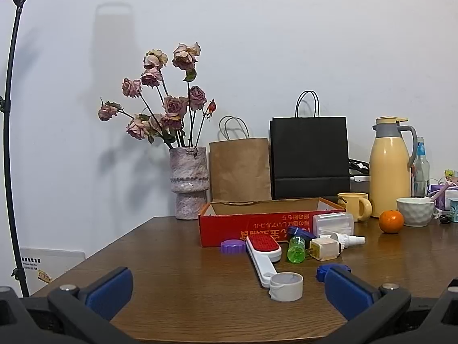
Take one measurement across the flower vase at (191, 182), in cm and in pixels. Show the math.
Actual size ≈ 12.5 cm
Edge pixels: (170, 184), (208, 182)
Apparent size = √((208 − 170)² + (184 − 182)²) = 38 px
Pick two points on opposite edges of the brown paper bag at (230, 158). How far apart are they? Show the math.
Actual size ≈ 20.7 cm
Edge pixels: (209, 160), (269, 157)
Apparent size = √((269 − 209)² + (160 − 157)²) = 60 px
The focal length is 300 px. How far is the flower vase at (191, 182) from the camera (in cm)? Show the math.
Depth = focal length × actual size / apparent size = 300 × 12.5 / 38 = 98.7 cm
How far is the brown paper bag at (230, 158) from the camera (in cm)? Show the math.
Depth = focal length × actual size / apparent size = 300 × 20.7 / 60 = 103.5 cm
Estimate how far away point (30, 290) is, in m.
1.193
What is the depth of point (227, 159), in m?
1.025
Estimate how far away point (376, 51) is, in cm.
98.7
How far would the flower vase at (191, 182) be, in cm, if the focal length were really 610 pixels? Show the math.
Depth = focal length × actual size / apparent size = 610 × 12.5 / 38 = 200.7 cm
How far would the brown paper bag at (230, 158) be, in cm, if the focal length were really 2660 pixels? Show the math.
Depth = focal length × actual size / apparent size = 2660 × 20.7 / 60 = 917.7 cm
